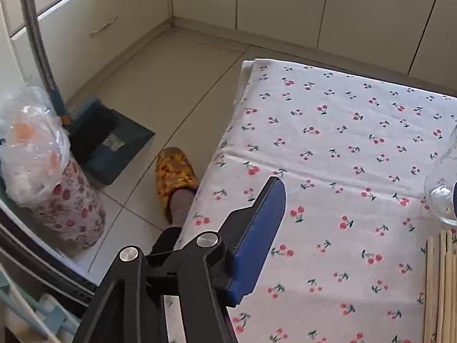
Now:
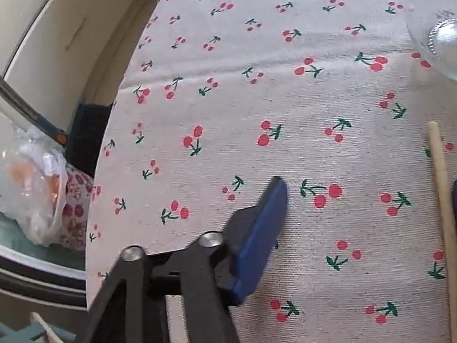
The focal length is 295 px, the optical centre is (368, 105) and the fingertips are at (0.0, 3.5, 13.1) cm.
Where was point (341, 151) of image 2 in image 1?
[383, 240]
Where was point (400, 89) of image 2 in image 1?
[413, 217]
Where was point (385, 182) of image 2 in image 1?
[402, 259]
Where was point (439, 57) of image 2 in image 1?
[434, 205]
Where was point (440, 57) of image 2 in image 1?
[434, 205]
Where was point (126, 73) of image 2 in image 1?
[232, 145]
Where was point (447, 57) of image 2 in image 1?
[438, 206]
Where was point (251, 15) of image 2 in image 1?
[332, 145]
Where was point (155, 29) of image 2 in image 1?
[256, 120]
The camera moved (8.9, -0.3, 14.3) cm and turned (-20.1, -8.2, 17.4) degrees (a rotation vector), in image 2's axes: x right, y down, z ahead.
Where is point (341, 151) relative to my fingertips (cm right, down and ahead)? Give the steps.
Same point in image 1: (383, 240)
Lens distortion: noticeable, but triangulation still works here
Without the rotation = (383, 240) rotated by (20.1, 8.2, -17.4) degrees = (445, 115)
Parallax in x = 445 − 341 = 104 px
Pixels from centre = 445 − 368 = 77 px
Depth = (focal length × move right − pixels from centre × move ahead) ÷ parallax = (295 × 8.9 − 77 × 14.3) ÷ 104 = (2625.5 − 1101.1) ÷ 104 = 1524.4 ÷ 104 = 14.7 cm
Right of the camera = (x − centre x) × depth ÷ focal length = (341 − 368) × 14.7 ÷ 295 = -1.3 cm
Down from the camera = (y − centre y) × depth ÷ focal length = (151 − 105) × 14.7 ÷ 295 = 2.3 cm
Offset = (right, down, depth) − fingertips = (-1.3, 2.3, 14.7) − (0.0, 3.5, 13.1) = (-1.3, -1.2, 1.6) cm
Is that point where the fingertips would close? no
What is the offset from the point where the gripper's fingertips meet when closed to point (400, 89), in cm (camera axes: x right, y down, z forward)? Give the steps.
Same point in image 1: (413, 217)
Lens distortion: too large to triangulate
Estimated depth ≈ 15.3 cm
Right of the camera = (x − centre x) × depth ÷ focal length = (400 − 368) × 15.3 ÷ 295 = 1.7 cm
Down from the camera = (y − centre y) × depth ÷ focal length = (89 − 105) × 15.3 ÷ 295 = -0.8 cm
Offset = (right, down, depth) − fingertips = (1.7, -0.8, 15.3) − (0.0, 3.5, 13.1) = (1.7, -4.3, 2.2) cm
Is that point where the fingertips would close? no
